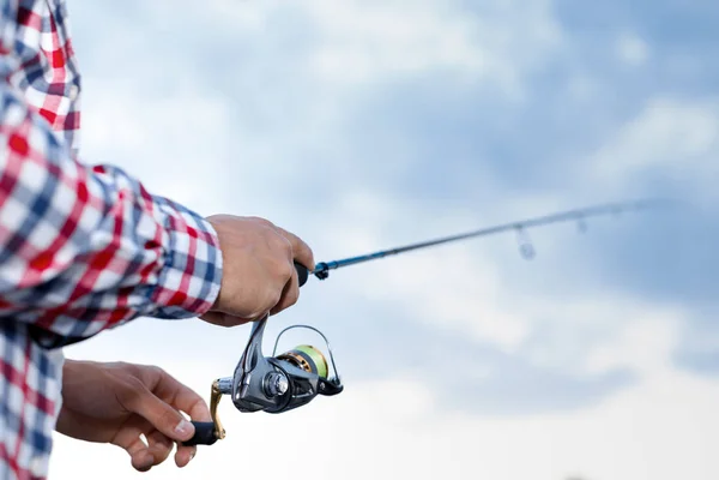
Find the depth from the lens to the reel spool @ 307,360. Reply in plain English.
The camera is separated from the reel spool @ 307,360 by 1412mm.
